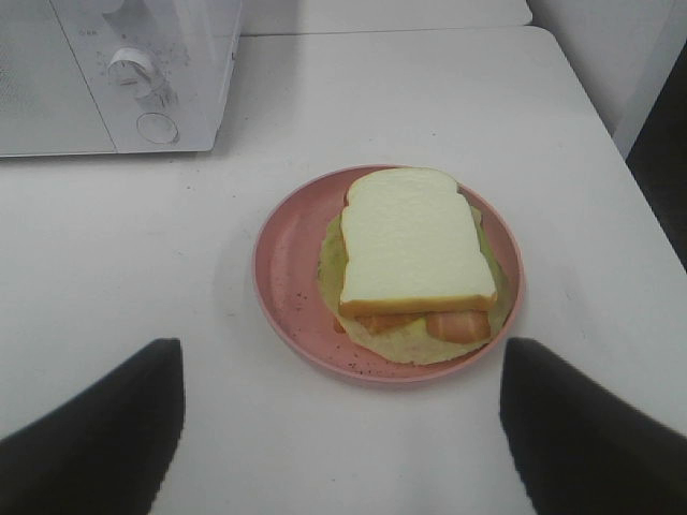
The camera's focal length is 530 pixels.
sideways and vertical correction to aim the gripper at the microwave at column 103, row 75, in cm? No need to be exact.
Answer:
left by 20 cm, then up by 4 cm
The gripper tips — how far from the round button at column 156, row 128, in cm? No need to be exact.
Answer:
around 44 cm
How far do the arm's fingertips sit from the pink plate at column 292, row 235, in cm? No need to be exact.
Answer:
around 34 cm
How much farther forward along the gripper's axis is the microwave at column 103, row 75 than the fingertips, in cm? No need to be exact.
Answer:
around 38 cm
